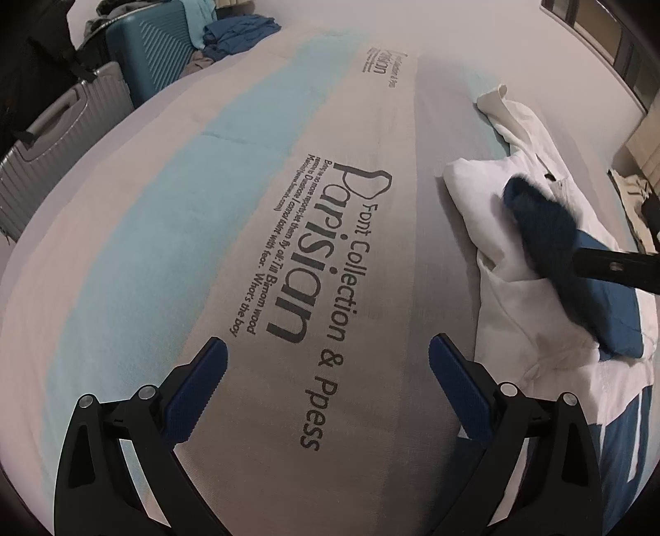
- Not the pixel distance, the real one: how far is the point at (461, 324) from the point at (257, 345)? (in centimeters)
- Roughly 15.1cm
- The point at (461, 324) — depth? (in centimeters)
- Roughly 17.6cm
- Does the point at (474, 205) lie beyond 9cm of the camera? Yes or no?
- Yes
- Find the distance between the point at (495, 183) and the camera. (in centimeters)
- Roughly 23.6cm
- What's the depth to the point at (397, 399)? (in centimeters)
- Roughly 14.6cm
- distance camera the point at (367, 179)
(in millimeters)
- Roughly 248mm
